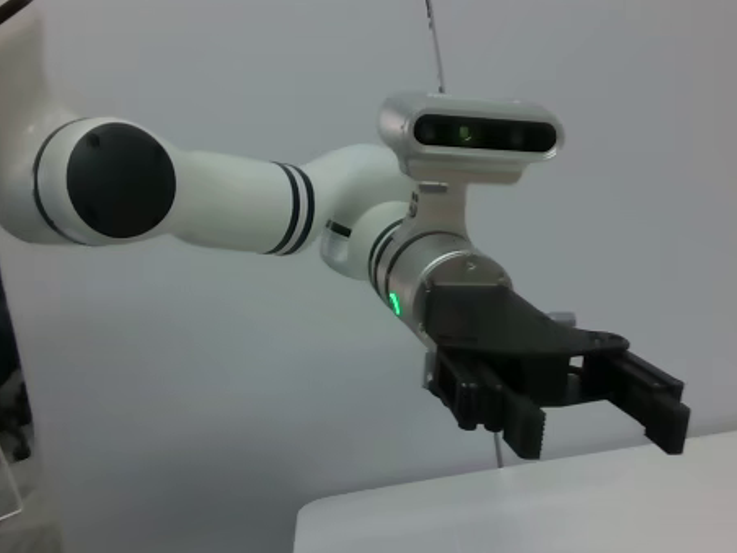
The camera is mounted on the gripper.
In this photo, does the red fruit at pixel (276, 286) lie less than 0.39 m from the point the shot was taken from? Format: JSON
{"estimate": null}
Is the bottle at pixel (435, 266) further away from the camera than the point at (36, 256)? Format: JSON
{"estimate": null}
